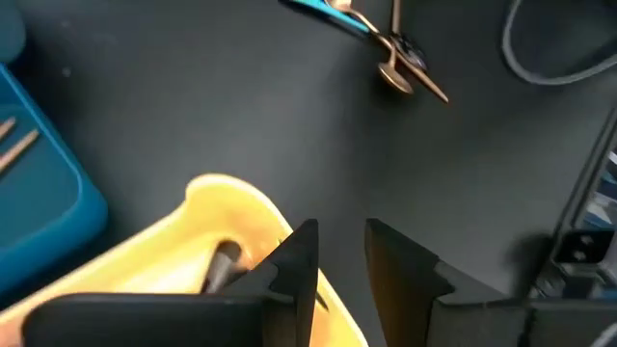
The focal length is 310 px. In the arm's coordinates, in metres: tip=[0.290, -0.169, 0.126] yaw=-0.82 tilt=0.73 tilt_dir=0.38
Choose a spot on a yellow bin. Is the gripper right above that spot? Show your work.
Yellow bin: at (157, 263)
Going straight down, the gripper lands at: (269, 257)
Error right in the image ≈ -0.075 m
Error up in the image ≈ -0.006 m
Image right, in the arm's axes = (cos(yaw), sin(yaw)) = (cos(-0.82), sin(-0.82)) = (0.682, -0.731)
Image up, in the arm's axes = (-sin(yaw), cos(yaw)) = (0.731, 0.682)
Move = error right × image right + error up × image up = -0.075 × (0.682, -0.731) + (-0.006) × (0.731, 0.682) = (-0.056, 0.051) m
Target = tip + move = (0.290, -0.169) + (-0.056, 0.051) = (0.234, -0.118) m
Distance to move = √((-0.056)² + 0.051²) = 0.076 m
Lined up (within 0.02 m)? 0.076 ≥ 0.02, so no
